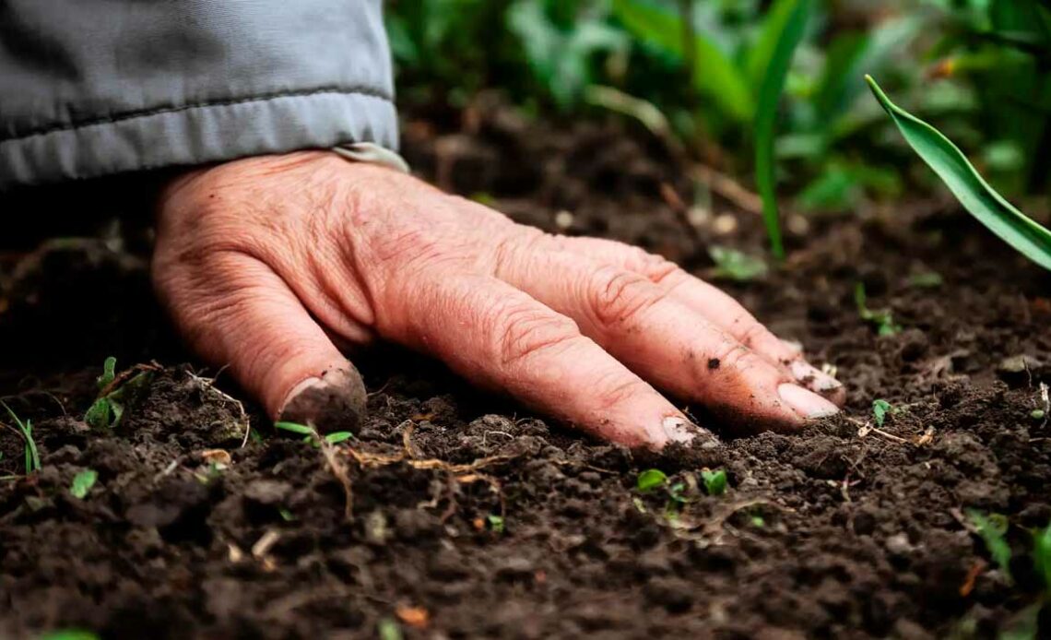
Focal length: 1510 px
Input: Is distance camera to pixel (419, 243) smaller than 760 mm? True or false?
Output: true
Input: What distance is there between the grass sprout near (115, 393) and the twig in soil near (435, 465)? Report lengths in mm.
Output: I get 89 mm.
Input: Please tell me the depth of the grass sprout near (115, 393) as seen from the camera. Report lengths in mm.
Output: 384 mm from the camera.
Input: What depth would a depth sensor at the camera report for the twig in soil near (435, 465)? Report lengths in mm.
Output: Roughly 353 mm.
Input: How far back from the lens is pixel (238, 88)? Report lengths in mm.
Output: About 419 mm from the camera.
Input: What's the distance to pixel (285, 394) from the camera position? Report lengths in mm.
Output: I'd estimate 368 mm.
Input: I need to know if pixel (419, 407) is closer than 700 mm to the camera. True or false?
Output: true
